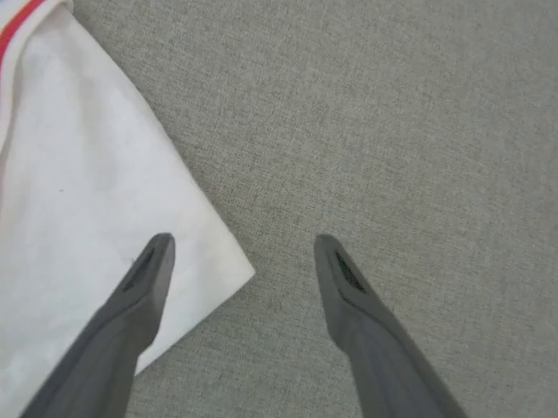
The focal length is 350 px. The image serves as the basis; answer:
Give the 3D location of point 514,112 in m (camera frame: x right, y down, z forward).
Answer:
(0.137, -0.056, 0.214)

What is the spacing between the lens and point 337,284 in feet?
0.29

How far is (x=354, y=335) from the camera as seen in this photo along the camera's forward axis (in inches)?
3.13

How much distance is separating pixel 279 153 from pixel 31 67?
10.8cm

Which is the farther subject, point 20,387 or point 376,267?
point 376,267

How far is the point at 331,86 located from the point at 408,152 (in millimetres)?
52

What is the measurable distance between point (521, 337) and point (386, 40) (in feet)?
0.57

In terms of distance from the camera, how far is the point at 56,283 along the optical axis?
0.422ft

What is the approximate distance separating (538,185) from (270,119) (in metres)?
0.16

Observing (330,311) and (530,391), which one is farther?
(530,391)

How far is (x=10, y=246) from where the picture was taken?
125mm

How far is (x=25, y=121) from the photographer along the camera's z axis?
4.98 inches

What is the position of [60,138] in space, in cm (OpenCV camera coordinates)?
(-8.6, -2.8, 12.9)

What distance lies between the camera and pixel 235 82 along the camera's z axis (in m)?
0.16

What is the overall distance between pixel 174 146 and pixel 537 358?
8.58 inches

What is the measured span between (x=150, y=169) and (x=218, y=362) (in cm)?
8.6

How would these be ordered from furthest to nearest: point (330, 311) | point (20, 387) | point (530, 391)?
1. point (530, 391)
2. point (20, 387)
3. point (330, 311)

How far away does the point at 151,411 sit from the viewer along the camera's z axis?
14.1cm

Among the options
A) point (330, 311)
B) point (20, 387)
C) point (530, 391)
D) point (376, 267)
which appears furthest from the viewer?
point (530, 391)

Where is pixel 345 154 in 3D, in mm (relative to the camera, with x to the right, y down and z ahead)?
(32, -26, 172)

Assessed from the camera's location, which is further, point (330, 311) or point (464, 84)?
point (464, 84)

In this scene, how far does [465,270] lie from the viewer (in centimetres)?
18.7

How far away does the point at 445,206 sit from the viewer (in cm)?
18.8
